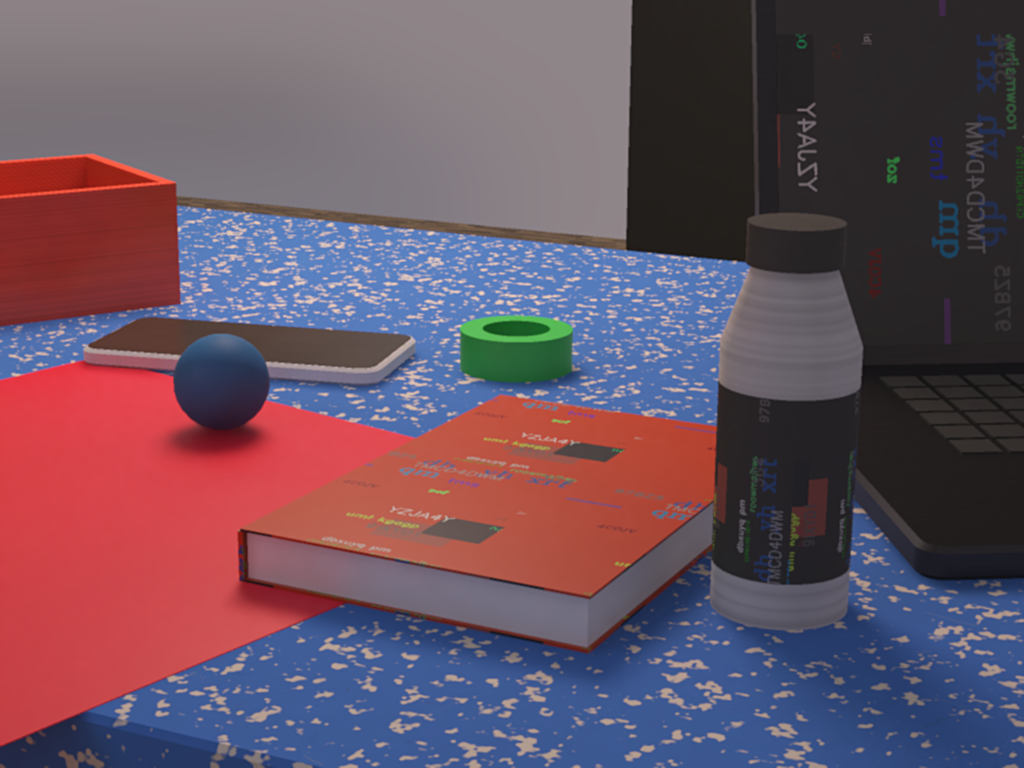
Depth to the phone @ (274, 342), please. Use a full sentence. The camera sees the phone @ (274, 342) at a depth of 90.0 cm.
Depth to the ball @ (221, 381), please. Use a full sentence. The camera sees the ball @ (221, 381) at a depth of 76.7 cm.
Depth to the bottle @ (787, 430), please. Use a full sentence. The camera sees the bottle @ (787, 430) at a depth of 57.1 cm.
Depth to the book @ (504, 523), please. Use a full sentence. The camera sees the book @ (504, 523) at a depth of 62.5 cm.
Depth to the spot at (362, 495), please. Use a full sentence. The camera sees the spot at (362, 495) at a depth of 65.1 cm.
